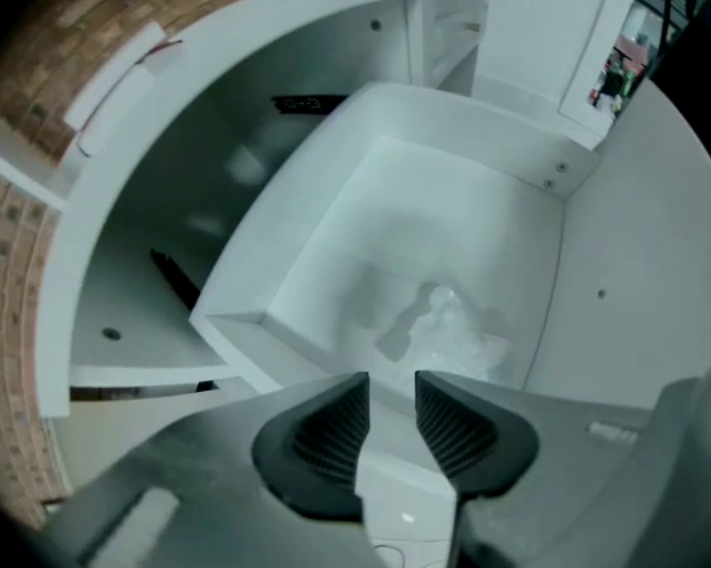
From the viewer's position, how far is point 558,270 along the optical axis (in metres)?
0.162

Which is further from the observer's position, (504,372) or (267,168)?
(267,168)

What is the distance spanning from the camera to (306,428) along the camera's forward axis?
0.063 metres

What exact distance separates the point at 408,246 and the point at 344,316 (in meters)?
0.101

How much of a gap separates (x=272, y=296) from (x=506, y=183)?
0.322 metres

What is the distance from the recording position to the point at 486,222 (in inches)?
7.61

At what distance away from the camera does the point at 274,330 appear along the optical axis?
0.218m

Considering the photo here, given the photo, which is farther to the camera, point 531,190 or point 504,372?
point 531,190

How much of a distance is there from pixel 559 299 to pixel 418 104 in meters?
0.282

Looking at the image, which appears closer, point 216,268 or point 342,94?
point 216,268

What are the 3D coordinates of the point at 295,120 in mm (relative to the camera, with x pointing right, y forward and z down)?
(-134, 338, -330)

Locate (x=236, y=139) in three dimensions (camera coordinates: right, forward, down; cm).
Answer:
(-31.8, 41.7, -36.1)

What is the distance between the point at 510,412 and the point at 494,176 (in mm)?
271

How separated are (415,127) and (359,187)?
117 millimetres

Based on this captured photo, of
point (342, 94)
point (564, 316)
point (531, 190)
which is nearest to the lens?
point (564, 316)

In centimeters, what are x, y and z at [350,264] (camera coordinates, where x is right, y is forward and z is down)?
(-0.6, 21.8, -2.1)

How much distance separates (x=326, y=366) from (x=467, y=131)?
320mm

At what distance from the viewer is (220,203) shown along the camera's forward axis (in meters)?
0.381

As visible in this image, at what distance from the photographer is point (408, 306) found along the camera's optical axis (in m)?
0.195

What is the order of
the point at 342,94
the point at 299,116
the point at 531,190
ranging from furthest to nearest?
the point at 299,116 > the point at 342,94 > the point at 531,190

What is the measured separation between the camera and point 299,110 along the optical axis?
0.320 m

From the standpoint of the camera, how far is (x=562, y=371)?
0.359 feet

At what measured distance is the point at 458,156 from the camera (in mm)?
219
